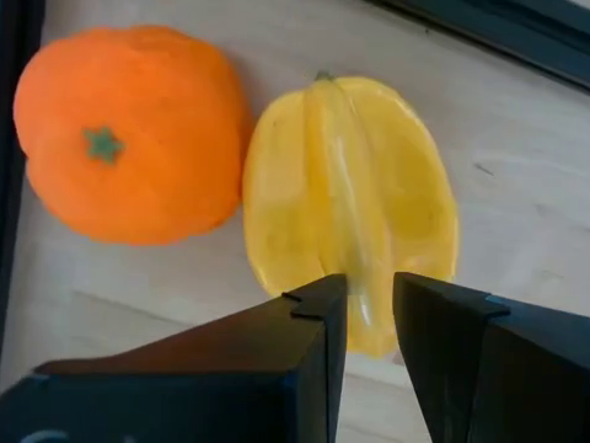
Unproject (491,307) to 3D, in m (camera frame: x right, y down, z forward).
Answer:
(0.033, 0.014, 0.063)

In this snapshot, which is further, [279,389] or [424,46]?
[424,46]

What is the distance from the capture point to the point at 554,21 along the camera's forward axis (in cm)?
13.6

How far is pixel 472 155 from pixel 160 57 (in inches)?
4.86

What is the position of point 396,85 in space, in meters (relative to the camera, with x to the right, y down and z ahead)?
(0.041, -0.054, 0.157)

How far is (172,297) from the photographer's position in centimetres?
19.7

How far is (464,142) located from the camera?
16.1 cm

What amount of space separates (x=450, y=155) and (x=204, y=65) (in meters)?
0.102

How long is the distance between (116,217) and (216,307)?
79 millimetres

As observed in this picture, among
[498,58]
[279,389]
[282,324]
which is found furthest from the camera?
[498,58]

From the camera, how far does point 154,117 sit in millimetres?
124

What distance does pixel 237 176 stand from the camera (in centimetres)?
14.1

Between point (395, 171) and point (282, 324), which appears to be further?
point (395, 171)

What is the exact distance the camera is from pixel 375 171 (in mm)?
120

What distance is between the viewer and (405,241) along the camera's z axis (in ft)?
0.410

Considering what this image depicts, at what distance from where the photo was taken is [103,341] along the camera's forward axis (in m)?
0.209

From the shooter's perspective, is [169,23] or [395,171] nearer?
[395,171]

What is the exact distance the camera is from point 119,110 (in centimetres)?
12.1

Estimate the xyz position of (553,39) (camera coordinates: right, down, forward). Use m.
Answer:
(0.095, -0.067, 0.138)

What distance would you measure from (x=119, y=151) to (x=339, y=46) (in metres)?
0.090

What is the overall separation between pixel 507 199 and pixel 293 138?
4.03 inches

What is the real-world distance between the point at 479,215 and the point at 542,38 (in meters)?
0.073

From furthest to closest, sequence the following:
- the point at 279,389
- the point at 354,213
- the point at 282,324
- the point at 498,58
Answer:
the point at 498,58 → the point at 354,213 → the point at 282,324 → the point at 279,389
